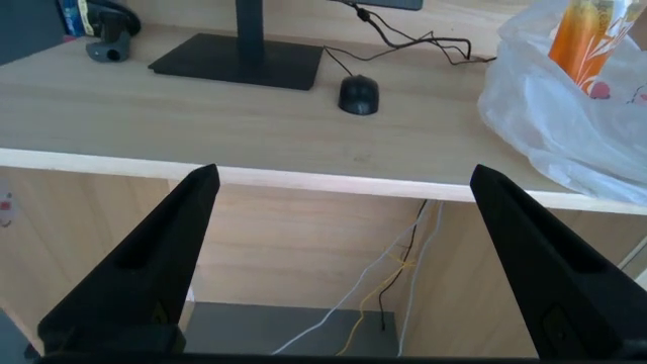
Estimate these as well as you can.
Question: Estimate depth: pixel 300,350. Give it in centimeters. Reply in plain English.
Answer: Pixel 300,350 sits 105.6 centimetres from the camera.

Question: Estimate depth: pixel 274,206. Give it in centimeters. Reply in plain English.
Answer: Pixel 274,206 sits 88.7 centimetres from the camera.

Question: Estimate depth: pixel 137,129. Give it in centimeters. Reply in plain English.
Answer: Pixel 137,129 sits 32.8 centimetres from the camera.

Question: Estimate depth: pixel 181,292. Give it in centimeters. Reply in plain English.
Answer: Pixel 181,292 sits 9.5 centimetres from the camera.

